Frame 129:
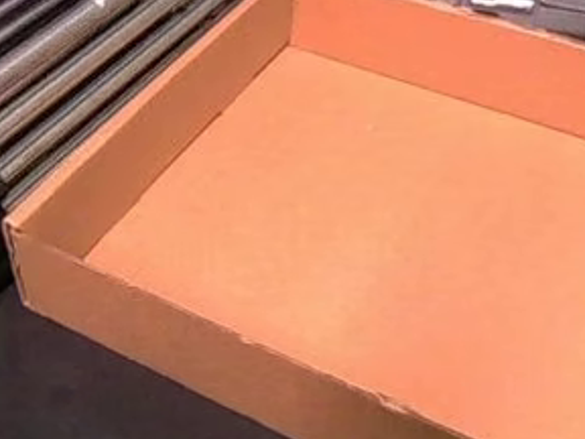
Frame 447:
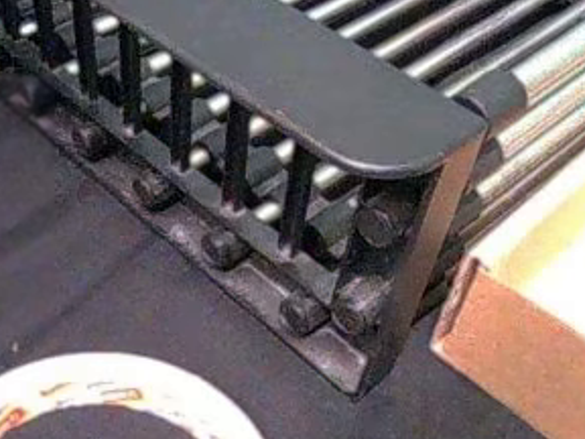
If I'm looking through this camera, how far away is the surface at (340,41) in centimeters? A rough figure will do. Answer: Roughly 17 centimetres.
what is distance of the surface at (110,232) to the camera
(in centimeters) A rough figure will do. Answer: 25 centimetres, roughly.
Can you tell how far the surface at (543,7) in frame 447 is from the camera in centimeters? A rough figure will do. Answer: Maybe 35 centimetres.
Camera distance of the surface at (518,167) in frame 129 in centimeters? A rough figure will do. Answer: It's roughly 34 centimetres from the lens.
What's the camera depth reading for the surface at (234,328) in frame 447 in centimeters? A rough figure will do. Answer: I'd estimate 23 centimetres.
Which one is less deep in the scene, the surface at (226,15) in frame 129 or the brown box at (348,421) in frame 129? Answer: The brown box at (348,421) in frame 129 is the nearer one.
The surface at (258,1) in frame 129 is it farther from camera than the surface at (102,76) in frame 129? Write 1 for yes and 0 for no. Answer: 1
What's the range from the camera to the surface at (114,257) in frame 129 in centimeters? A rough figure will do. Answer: Roughly 29 centimetres from the viewpoint.
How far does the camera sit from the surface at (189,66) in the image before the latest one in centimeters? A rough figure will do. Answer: 31 centimetres.
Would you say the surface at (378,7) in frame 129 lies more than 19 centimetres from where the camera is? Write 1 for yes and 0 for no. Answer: 1
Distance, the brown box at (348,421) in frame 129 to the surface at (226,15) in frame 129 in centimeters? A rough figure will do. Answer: Just about 20 centimetres.
